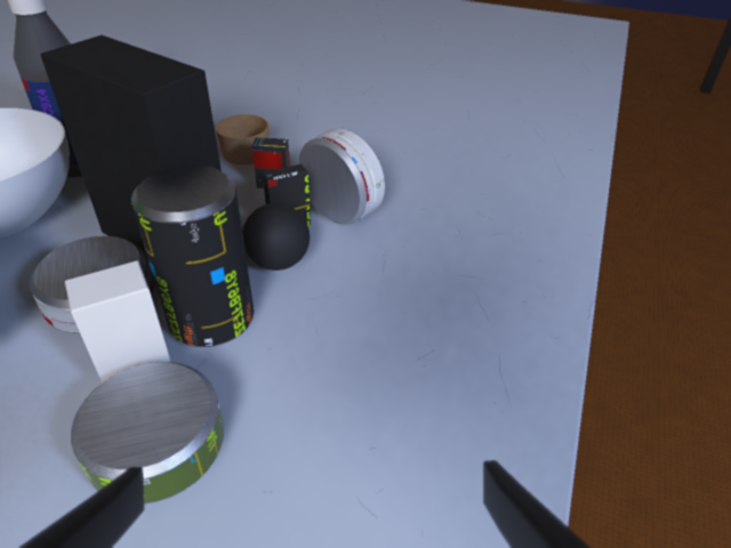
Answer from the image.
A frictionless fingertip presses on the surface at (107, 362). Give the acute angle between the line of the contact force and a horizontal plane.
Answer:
0°
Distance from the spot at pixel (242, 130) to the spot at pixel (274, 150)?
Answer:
11.6 cm
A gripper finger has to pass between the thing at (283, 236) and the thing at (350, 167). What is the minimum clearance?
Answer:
4.5 cm
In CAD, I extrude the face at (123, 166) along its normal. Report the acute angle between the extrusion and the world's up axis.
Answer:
90°
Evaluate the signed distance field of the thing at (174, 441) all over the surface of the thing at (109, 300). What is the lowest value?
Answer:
0.7 cm
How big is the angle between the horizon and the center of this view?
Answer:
41°
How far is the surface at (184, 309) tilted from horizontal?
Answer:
90°
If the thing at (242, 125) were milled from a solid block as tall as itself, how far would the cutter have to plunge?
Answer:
3.1 cm
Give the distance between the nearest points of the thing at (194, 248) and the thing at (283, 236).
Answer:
2.2 cm
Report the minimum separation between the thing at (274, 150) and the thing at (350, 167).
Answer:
2.8 cm
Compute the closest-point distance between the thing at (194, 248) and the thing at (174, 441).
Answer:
3.8 cm
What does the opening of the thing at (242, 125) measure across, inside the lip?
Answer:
5.4 cm
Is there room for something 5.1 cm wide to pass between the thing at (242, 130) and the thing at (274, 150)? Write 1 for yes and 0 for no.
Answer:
0
